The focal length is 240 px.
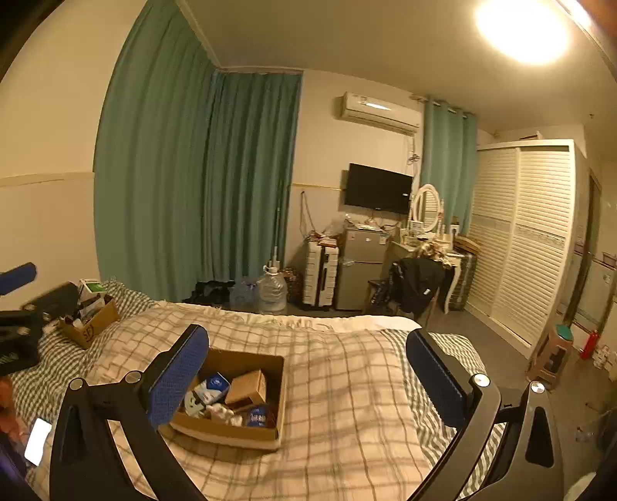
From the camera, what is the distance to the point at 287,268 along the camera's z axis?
2315 millimetres

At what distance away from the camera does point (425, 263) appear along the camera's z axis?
4.786 ft

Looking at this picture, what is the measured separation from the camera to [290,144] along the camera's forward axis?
7.339ft

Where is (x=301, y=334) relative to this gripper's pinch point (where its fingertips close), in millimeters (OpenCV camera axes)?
(-23, 198, 578)

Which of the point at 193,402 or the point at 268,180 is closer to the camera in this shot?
the point at 193,402

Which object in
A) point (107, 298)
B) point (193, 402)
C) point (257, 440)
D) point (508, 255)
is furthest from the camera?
point (508, 255)

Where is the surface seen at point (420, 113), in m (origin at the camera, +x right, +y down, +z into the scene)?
(1.242, -1.612, 2.077)

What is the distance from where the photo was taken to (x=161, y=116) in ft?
3.797

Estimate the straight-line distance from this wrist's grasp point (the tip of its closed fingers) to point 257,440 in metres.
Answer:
0.335

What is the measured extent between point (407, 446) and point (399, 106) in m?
2.741

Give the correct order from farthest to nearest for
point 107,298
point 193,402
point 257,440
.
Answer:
1. point 107,298
2. point 193,402
3. point 257,440

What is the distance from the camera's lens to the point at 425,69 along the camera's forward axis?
153.1cm

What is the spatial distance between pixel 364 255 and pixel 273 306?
3.088 feet

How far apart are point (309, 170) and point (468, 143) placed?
2077 mm

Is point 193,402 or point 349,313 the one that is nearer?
point 193,402

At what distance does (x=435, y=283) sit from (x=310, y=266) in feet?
3.600

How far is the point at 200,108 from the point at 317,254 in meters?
1.818

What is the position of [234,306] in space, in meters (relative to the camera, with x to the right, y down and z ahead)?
(-0.676, 0.438, 2.057)

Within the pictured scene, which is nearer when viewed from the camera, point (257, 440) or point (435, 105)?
point (257, 440)

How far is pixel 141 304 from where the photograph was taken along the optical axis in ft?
2.332

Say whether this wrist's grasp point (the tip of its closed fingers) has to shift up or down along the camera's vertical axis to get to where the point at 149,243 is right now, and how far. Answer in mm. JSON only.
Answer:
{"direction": "up", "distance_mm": 137}

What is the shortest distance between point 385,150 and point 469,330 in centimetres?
210.7

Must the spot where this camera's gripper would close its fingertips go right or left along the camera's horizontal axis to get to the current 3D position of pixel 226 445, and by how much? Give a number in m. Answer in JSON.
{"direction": "left", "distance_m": 0.161}

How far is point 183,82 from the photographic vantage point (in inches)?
50.53

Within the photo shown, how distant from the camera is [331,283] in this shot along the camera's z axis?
7.129ft

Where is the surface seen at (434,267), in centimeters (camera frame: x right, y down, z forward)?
(84.1, 6.0, 143.4)

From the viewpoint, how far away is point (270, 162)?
7.544ft
